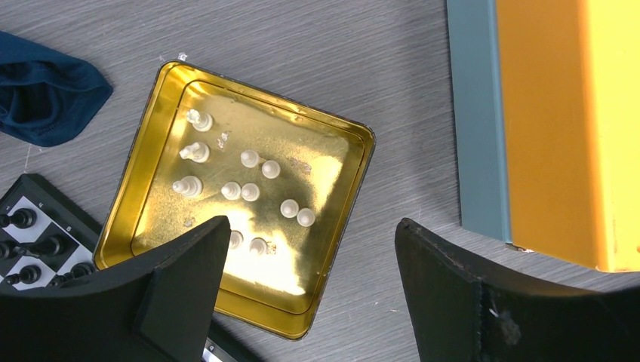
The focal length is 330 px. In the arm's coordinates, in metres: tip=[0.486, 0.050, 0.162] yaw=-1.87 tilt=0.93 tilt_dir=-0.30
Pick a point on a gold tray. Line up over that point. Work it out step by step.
Gold tray: pixel (321, 145)
Going straight down, the gripper lands at: (312, 215)
Error right in the image ≈ 0.007 m
Error up in the image ≈ 0.062 m
Image right, in the arm's axes = (cos(yaw), sin(yaw)) = (cos(-1.87), sin(-1.87)) = (-0.295, -0.956)
Image up, in the arm's axes = (-sin(yaw), cos(yaw)) = (0.956, -0.295)
Move = error right × image right + error up × image up = 0.007 × (-0.295, -0.956) + 0.062 × (0.956, -0.295) = (0.057, -0.025) m
New position = tip + move = (0.486, 0.050) + (0.057, -0.025) = (0.543, 0.025) m
Distance to move = √(0.057² + (-0.025)²) = 0.062 m
Lined up before the move (within 0.02 m)? 0.062 ≥ 0.02, so no
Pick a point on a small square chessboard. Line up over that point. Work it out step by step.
Small square chessboard: pixel (50, 233)
Going straight down, the gripper lands at: (312, 215)
Error right in the image ≈ -0.225 m
Error up in the image ≈ -0.014 m
Image right, in the arm's axes = (cos(yaw), sin(yaw)) = (cos(-1.87), sin(-1.87)) = (-0.295, -0.956)
Image up, in the arm's axes = (-sin(yaw), cos(yaw)) = (0.956, -0.295)
Move = error right × image right + error up × image up = -0.225 × (-0.295, -0.956) + (-0.014) × (0.956, -0.295) = (0.053, 0.219) m
New position = tip + move = (0.486, 0.050) + (0.053, 0.219) = (0.539, 0.269) m
Distance to move = √(0.053² + 0.219²) = 0.225 m
Lined up before the move (within 0.02 m)? 0.225 ≥ 0.02, so no
